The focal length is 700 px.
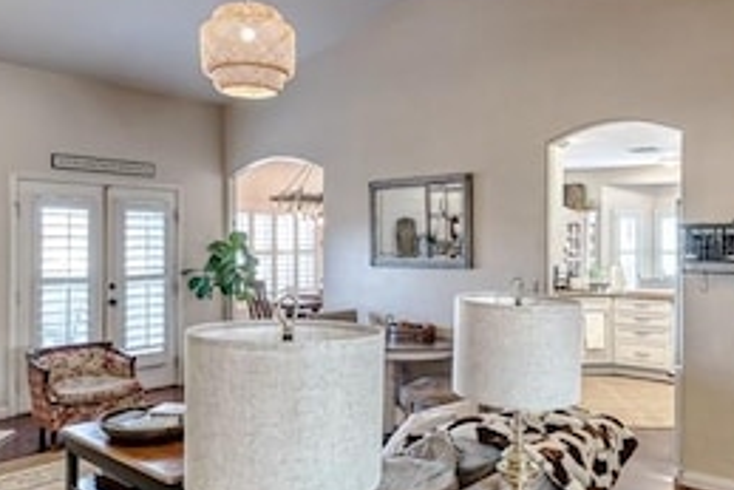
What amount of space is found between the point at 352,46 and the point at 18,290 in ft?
10.8

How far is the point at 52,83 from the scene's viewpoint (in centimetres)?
572

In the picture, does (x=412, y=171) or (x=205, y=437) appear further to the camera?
(x=412, y=171)

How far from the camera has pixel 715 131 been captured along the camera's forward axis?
12.9 feet

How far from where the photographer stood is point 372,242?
5637 mm

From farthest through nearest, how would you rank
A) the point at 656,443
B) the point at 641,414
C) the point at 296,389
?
the point at 641,414
the point at 656,443
the point at 296,389

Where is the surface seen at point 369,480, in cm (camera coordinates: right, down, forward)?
(0, 34, 102)

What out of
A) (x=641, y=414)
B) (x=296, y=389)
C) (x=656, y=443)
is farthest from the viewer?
(x=641, y=414)

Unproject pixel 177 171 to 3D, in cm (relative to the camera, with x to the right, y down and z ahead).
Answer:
(-181, -70, 662)

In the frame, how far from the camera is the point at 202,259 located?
6.82 meters

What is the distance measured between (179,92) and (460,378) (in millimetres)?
5406

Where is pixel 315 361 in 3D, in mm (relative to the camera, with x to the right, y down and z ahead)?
(-69, 156, 933)

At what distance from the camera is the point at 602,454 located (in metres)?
2.04

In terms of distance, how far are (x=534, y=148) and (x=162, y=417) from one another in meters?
2.90

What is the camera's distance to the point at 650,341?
7.34 meters

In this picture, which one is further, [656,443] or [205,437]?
[656,443]

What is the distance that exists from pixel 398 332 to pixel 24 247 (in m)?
3.06

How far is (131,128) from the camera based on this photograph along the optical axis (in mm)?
6273

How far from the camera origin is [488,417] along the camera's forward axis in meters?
2.14

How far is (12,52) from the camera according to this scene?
527 centimetres

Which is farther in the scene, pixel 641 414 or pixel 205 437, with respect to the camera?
pixel 641 414

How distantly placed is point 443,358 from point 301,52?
9.31ft

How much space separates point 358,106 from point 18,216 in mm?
2846
